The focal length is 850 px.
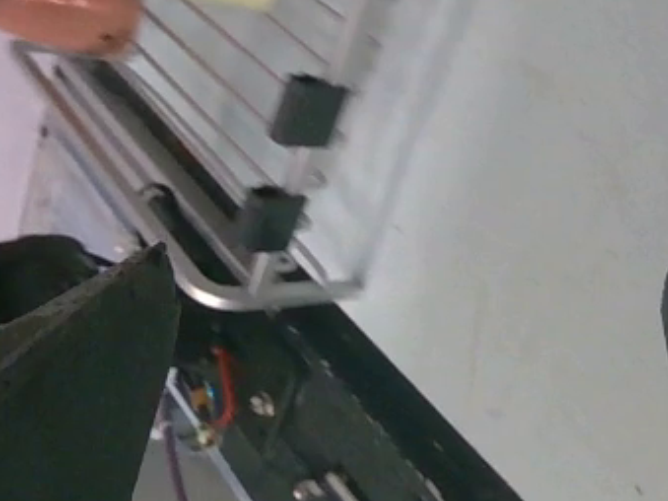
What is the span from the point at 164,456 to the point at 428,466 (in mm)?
265

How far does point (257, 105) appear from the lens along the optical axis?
1.732 feet

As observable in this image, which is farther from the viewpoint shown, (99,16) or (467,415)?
(99,16)

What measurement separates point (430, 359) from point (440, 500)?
6.8cm

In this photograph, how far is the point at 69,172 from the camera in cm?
74.1

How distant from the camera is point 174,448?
0.621 metres

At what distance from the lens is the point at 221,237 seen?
573 mm

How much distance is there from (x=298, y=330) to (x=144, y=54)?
0.252 metres

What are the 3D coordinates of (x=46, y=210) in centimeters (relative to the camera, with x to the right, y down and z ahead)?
(-25.2, -3.8, 78.4)

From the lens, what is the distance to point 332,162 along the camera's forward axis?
0.478 meters

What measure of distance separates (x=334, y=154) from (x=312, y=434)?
0.530 feet

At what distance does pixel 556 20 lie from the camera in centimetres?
35.3

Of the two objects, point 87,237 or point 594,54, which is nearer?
point 594,54

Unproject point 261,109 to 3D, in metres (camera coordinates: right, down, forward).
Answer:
(-0.044, -0.087, 0.526)

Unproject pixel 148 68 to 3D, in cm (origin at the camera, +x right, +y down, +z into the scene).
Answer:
(-13.5, -13.5, 63.4)

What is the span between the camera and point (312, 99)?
36.4 centimetres

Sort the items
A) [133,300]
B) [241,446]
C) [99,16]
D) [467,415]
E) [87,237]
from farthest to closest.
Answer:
[87,237]
[241,446]
[99,16]
[467,415]
[133,300]

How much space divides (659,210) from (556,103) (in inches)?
2.61

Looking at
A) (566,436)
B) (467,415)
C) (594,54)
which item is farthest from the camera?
(467,415)

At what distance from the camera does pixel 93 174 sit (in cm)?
70.9

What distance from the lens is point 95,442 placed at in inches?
4.66

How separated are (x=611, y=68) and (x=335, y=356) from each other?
234mm

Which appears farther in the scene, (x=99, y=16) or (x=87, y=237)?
(x=87, y=237)
